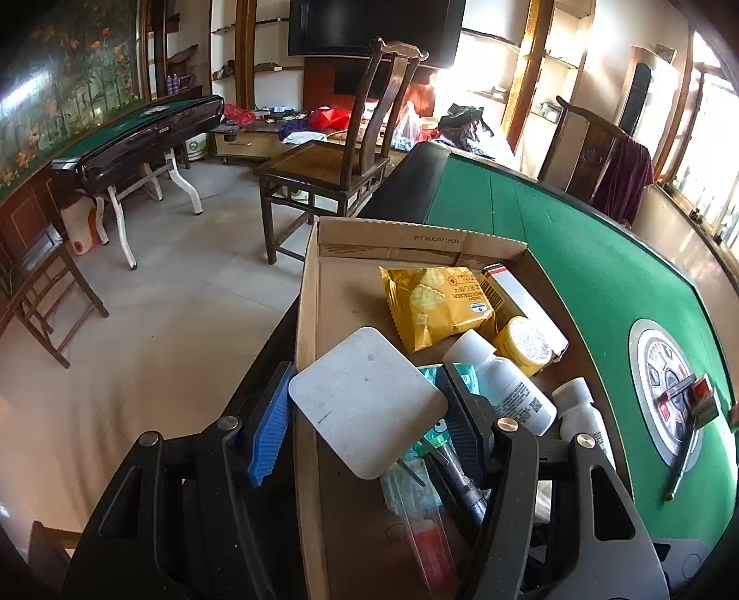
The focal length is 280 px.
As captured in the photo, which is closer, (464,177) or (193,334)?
(464,177)

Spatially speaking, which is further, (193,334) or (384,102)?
(193,334)

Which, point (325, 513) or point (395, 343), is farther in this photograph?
point (395, 343)

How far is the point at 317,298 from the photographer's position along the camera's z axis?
19.8 cm

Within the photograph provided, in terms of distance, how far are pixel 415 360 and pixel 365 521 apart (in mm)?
103

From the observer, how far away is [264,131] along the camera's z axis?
5.805ft

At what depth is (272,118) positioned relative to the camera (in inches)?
74.31

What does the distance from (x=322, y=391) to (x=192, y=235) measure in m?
1.68

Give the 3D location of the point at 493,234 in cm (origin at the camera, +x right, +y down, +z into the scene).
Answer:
(15.8, -8.4, 32.1)

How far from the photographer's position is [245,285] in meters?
1.21

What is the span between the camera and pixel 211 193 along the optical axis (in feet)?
5.61

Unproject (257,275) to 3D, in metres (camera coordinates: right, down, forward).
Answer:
(-0.501, -0.123, 1.253)

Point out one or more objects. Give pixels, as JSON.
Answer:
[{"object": "cardboard box", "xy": [318, 323]}]

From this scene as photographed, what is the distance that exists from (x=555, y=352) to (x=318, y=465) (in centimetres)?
17.4

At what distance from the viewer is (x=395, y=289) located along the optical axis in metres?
0.19

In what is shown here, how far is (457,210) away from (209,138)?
2.65 meters

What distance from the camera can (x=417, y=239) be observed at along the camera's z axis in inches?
8.91

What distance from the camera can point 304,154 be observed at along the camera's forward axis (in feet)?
3.47
